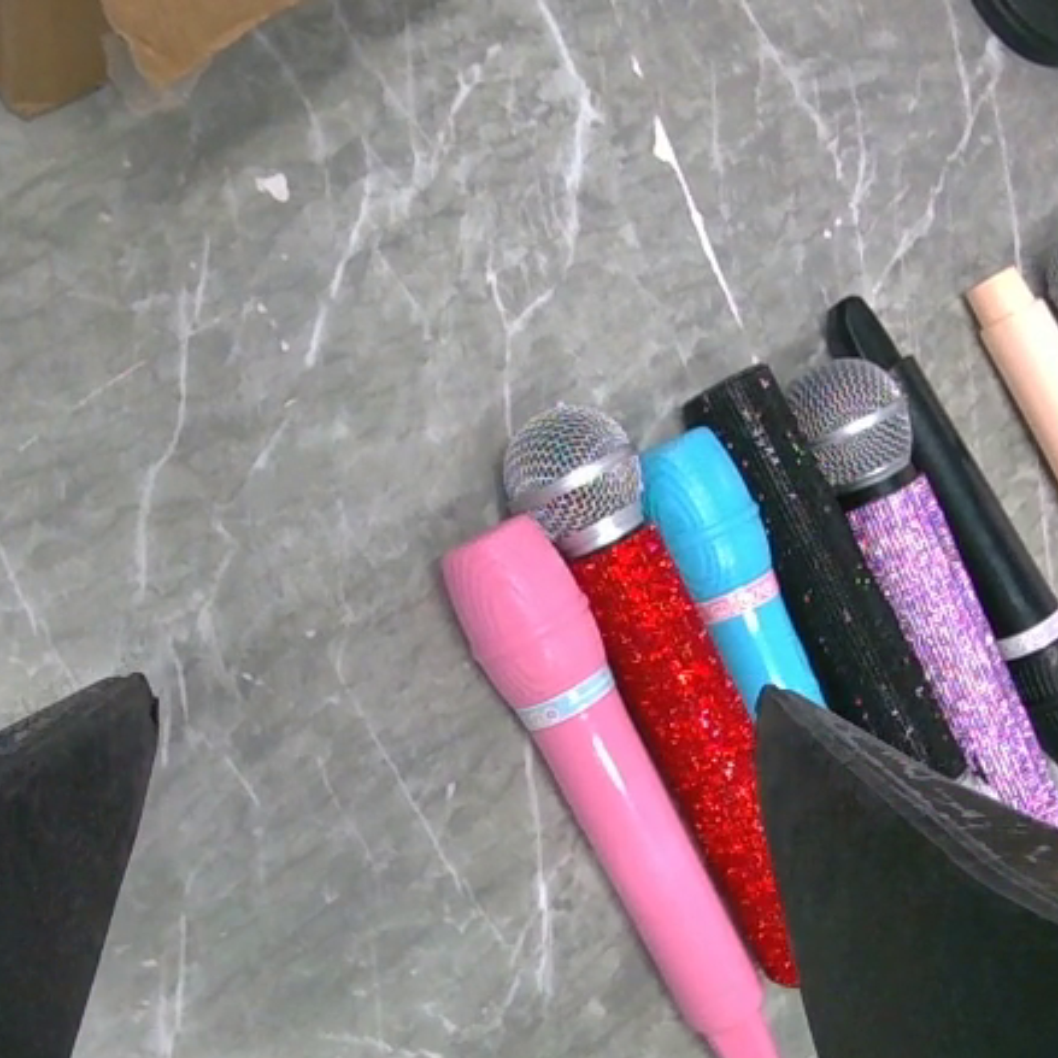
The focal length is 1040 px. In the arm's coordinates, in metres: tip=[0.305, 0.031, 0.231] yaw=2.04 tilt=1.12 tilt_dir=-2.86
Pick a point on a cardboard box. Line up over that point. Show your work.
Cardboard box: pixel (32, 46)
Going straight down, the gripper lands at: (241, 754)
Offset right in the picture ≈ -0.083 m
Offset up in the picture ≈ 0.214 m
Picture right, in the arm's axes = (cos(yaw), sin(yaw)) = (cos(2.04), sin(2.04)) = (-0.452, 0.892)
Picture up, in the arm's axes = (-sin(yaw), cos(yaw)) = (-0.892, -0.452)
Move = offset right · picture right + offset up · picture up = -0.083 · (-0.452, 0.892) + 0.214 · (-0.892, -0.452) = (-0.153, -0.171) m
Target = tip + move = (0.305, 0.031) + (-0.153, -0.171) = (0.152, -0.140) m
Distance to move = √((-0.153)² + (-0.171)²) = 0.229 m
Lined up to begin with (within 0.02 m)? 0.229 ≥ 0.02, so no
